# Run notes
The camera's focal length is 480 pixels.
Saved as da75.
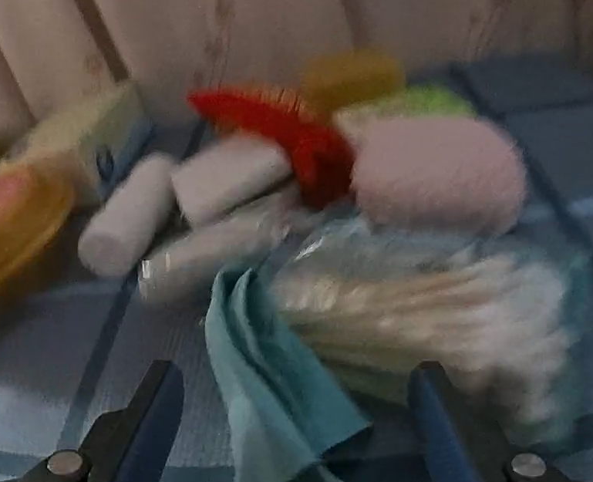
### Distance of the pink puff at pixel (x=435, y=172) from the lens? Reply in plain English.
Approximately 184 mm.

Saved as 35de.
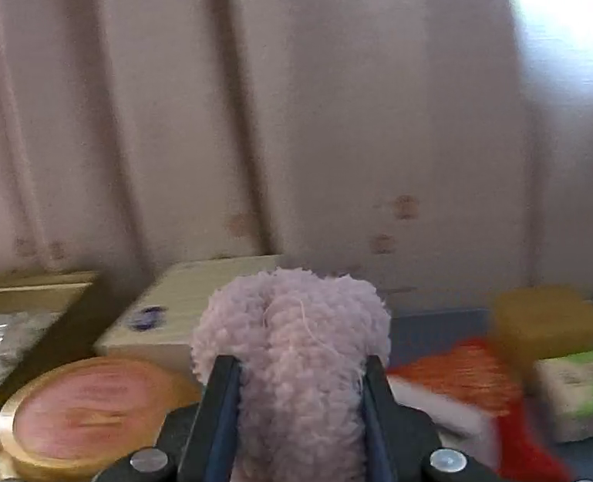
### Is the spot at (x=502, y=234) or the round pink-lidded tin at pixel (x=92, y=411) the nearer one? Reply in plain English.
Looks like the round pink-lidded tin at pixel (x=92, y=411).

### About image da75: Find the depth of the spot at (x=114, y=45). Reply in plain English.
Close to 360 mm.

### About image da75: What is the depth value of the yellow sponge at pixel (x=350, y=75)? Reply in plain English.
It's about 272 mm away.

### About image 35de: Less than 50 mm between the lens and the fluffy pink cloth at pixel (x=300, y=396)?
no

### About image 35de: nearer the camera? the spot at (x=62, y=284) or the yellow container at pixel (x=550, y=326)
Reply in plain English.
The yellow container at pixel (x=550, y=326).

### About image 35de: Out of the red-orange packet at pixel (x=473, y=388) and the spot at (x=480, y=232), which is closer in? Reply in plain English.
Looks like the red-orange packet at pixel (x=473, y=388).

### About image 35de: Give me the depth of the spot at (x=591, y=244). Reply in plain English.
It's 323 mm away.

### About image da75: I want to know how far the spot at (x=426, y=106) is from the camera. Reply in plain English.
244 mm.

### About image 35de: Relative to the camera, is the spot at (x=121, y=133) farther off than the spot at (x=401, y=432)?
yes

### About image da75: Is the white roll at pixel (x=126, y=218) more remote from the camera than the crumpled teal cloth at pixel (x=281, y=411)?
yes

